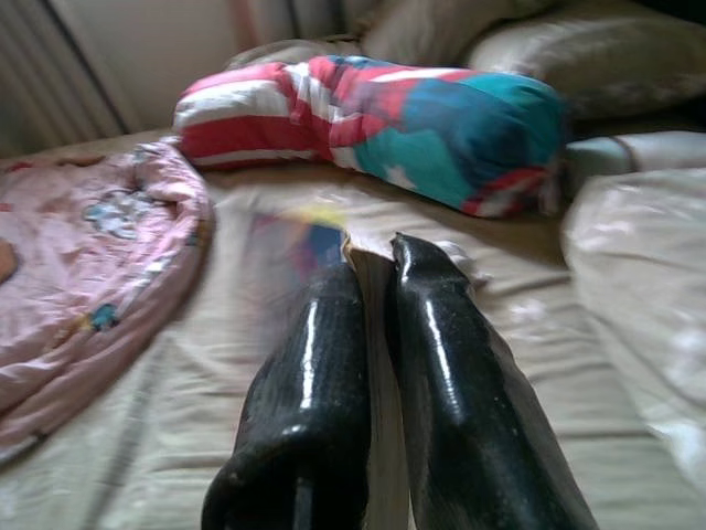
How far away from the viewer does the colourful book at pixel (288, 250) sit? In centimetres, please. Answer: It's 74 cm away.
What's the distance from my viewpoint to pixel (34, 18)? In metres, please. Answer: Somewhere near 1.18 m.
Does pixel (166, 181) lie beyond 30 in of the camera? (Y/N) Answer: Y
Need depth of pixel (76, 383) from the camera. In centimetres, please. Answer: Roughly 57 cm.
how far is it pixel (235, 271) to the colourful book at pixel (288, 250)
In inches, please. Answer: I get 4 in.
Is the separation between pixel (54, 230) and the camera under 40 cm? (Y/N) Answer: N
